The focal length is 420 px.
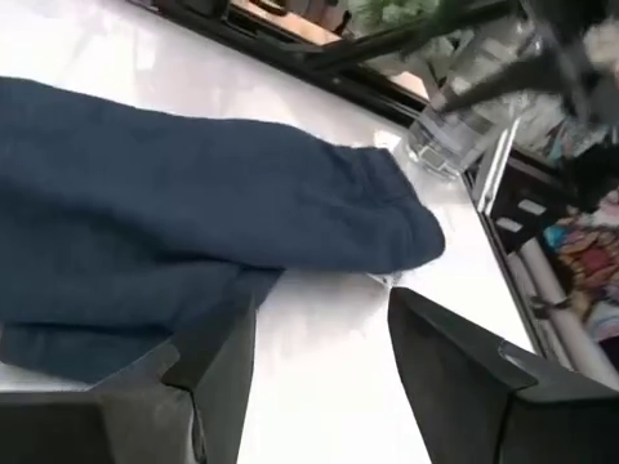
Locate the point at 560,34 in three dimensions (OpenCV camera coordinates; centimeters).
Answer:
(16.1, -12.8, 27.8)

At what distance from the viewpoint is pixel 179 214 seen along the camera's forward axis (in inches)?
9.54

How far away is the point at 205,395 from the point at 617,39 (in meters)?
0.313

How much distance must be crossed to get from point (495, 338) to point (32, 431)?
0.237 feet

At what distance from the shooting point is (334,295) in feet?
1.005

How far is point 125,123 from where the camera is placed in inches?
10.46

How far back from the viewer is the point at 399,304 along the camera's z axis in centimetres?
9.9

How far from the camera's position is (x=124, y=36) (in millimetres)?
375

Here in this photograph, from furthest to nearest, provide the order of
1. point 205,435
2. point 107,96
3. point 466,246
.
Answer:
1. point 466,246
2. point 107,96
3. point 205,435

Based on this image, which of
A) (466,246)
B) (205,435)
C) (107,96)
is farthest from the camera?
(466,246)

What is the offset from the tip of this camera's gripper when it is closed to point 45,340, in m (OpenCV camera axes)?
(-0.123, 0.030, 0.071)

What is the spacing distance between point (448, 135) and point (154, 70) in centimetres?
30.3

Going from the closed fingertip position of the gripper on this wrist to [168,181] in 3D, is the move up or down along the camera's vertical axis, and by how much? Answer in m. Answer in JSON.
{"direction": "up", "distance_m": 0.052}

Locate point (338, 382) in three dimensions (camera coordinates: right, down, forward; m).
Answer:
(0.017, 0.093, 0.260)

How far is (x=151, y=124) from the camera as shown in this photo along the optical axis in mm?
275

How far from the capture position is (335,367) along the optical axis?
10.45 inches

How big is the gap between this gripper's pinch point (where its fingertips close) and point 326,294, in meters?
0.195

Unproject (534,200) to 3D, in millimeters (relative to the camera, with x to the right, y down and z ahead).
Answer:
(331, -47, 636)

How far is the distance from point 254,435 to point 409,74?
0.577 metres

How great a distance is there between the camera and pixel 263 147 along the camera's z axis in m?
0.309

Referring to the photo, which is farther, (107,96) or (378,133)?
(378,133)

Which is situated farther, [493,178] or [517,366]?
[493,178]

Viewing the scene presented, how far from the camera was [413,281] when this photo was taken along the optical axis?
0.361 metres

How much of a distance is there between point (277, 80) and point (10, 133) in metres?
0.301

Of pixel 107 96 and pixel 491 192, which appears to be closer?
pixel 107 96

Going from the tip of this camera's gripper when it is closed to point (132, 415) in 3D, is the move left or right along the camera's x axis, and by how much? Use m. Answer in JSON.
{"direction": "left", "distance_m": 0.021}
